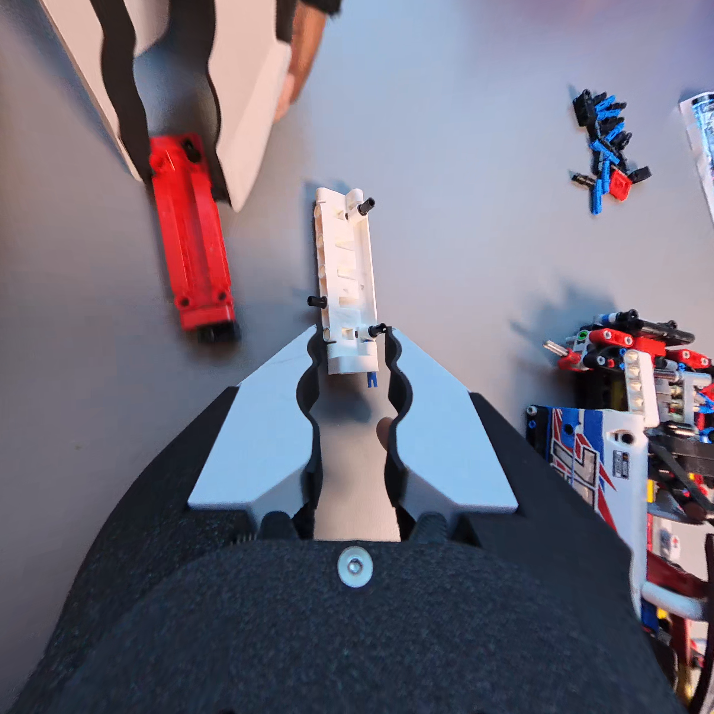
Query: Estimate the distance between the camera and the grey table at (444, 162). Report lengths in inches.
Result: 7
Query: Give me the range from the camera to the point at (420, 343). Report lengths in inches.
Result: 7
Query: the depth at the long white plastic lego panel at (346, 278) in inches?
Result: 6
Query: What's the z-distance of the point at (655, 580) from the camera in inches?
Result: 5
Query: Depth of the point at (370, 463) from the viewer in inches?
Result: 6
